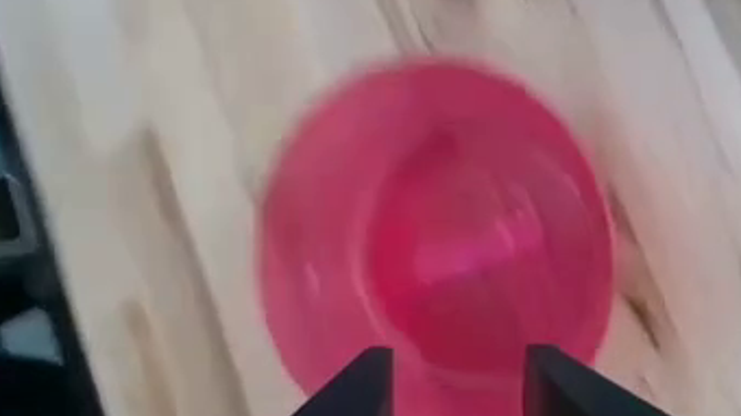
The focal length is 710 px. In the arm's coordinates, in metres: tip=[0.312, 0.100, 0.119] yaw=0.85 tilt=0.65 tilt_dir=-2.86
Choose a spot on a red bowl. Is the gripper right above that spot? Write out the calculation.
Red bowl: pixel (436, 242)
Where the gripper would land: (658, 304)
Gap right in the picture ~ -0.072 m
Gap up in the picture ~ 0.019 m
Picture right, in the arm's axes = (cos(yaw), sin(yaw)) = (cos(0.85), sin(0.85)) = (0.660, 0.751)
Picture up, in the arm's axes = (-sin(yaw), cos(yaw)) = (-0.751, 0.660)
Move = gap right * picture right + gap up * picture up = -0.072 * (0.660, 0.751) + 0.019 * (-0.751, 0.660) = (-0.062, -0.042) m
New position = tip + move = (0.312, 0.100) + (-0.062, -0.042) = (0.250, 0.058) m
Length of the move = sqrt((-0.062)**2 + (-0.042)**2) = 0.075 m
Lined up (within 0.02 m)? 0.075 >= 0.02, so no
